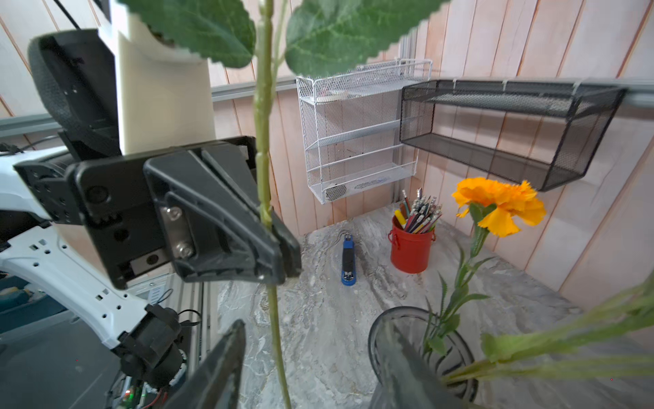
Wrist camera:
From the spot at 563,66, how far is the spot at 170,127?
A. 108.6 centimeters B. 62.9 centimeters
B. 62.9 centimeters

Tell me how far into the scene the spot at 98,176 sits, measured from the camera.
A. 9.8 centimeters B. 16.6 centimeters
A. 9.8 centimeters

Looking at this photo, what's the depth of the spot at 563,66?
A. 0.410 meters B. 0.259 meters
A. 0.410 meters

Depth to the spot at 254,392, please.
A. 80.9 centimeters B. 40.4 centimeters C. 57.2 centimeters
B. 40.4 centimeters

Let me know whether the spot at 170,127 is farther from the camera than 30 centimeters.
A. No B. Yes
A. No

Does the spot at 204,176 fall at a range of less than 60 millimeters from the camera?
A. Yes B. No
B. No

